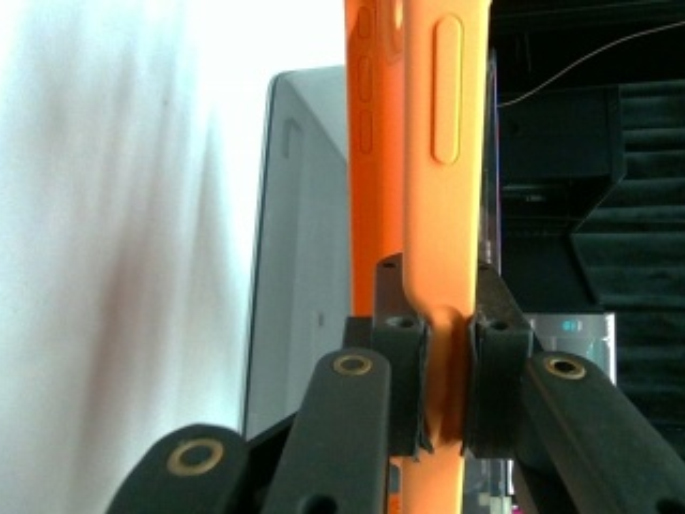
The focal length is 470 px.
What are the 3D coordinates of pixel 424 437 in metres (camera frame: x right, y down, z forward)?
(0.014, 0.031, 0.079)

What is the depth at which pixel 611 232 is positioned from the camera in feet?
5.957

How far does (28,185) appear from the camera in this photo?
102mm

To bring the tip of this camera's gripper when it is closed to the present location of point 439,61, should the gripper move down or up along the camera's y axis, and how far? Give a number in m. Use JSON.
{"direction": "up", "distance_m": 0.035}

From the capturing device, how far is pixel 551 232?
1.726 m

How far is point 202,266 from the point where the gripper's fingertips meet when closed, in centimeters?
8.3

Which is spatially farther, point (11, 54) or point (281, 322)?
point (281, 322)

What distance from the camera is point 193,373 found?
15.6 cm

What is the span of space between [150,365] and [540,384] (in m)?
0.110

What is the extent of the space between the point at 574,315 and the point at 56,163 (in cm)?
156.0

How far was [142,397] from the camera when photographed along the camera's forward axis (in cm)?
13.3

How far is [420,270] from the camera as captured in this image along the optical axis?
7.4 cm

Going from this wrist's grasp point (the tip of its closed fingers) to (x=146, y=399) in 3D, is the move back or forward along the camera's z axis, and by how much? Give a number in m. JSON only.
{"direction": "forward", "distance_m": 0.023}

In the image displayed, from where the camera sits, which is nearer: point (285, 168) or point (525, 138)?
point (285, 168)

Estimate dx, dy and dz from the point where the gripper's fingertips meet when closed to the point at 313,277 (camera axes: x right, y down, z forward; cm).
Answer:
(-3.5, 0.5, 15.0)

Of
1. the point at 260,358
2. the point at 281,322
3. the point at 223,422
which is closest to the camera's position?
the point at 223,422

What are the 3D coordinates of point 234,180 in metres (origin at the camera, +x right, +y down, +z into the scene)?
(-0.041, -0.029, 0.182)

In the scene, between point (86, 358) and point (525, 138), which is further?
point (525, 138)

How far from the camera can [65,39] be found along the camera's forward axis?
11.2cm

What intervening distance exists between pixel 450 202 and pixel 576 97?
4.623 ft

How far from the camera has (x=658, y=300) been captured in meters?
1.744

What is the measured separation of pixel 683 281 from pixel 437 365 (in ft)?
6.982

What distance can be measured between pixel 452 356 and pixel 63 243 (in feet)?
0.293

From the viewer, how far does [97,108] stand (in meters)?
0.120

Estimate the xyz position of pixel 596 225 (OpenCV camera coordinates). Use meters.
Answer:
(1.050, -0.129, 1.834)

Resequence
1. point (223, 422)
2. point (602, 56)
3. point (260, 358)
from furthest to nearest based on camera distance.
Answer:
point (602, 56)
point (260, 358)
point (223, 422)

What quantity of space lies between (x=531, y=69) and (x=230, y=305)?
52.58 inches
